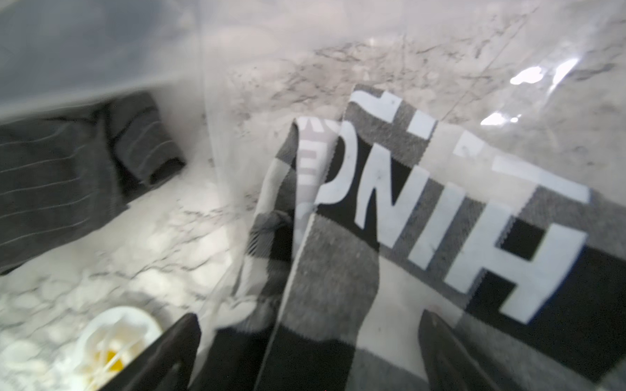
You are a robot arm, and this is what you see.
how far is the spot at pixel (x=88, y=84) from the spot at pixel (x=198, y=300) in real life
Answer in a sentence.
The distance separating the spot at pixel (x=198, y=300) and the spot at pixel (x=88, y=84) is roughly 156 mm.
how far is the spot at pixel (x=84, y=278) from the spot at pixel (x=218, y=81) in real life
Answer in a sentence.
The distance separating the spot at pixel (x=218, y=81) and the spot at pixel (x=84, y=278) is roughly 148 mm.
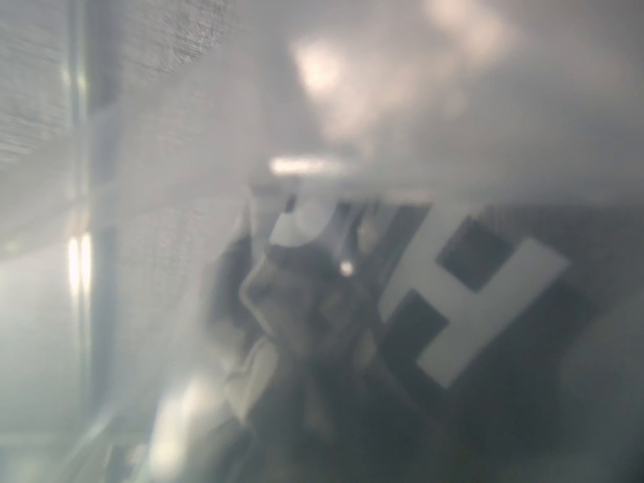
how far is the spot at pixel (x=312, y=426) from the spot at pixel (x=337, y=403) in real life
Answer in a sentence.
The distance separating the spot at pixel (x=337, y=403) and the spot at pixel (x=312, y=426) is roughly 18 mm.
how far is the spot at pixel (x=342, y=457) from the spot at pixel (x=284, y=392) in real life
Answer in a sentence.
The distance separating the spot at pixel (x=284, y=392) and the spot at pixel (x=342, y=457) is roughly 38 mm.
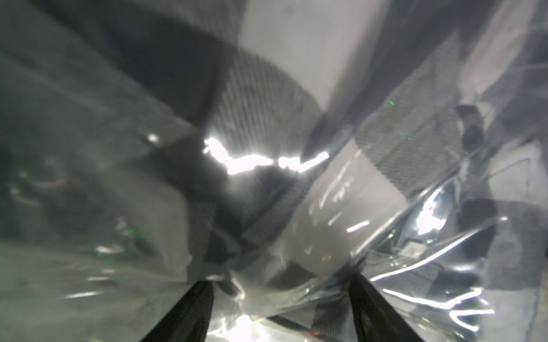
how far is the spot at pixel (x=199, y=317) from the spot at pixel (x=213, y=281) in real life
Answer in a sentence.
The distance separating the spot at pixel (x=213, y=281) and the spot at pixel (x=199, y=317) is roughly 16 mm.
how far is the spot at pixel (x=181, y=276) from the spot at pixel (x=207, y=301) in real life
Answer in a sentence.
The distance separating the spot at pixel (x=207, y=301) and the spot at pixel (x=181, y=276) is roughly 17 mm.
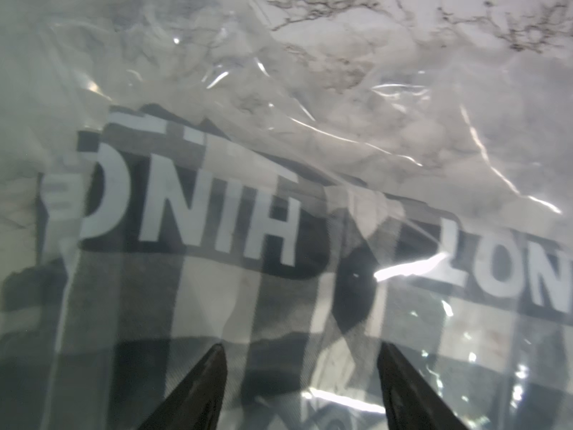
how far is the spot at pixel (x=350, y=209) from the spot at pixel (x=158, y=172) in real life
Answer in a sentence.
The distance separating the spot at pixel (x=158, y=172) and the spot at pixel (x=350, y=209) is roughly 97 mm.
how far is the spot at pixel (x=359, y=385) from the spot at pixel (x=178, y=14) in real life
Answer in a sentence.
The distance separating the spot at pixel (x=178, y=14) and the spot at pixel (x=359, y=385) is roughly 275 mm.
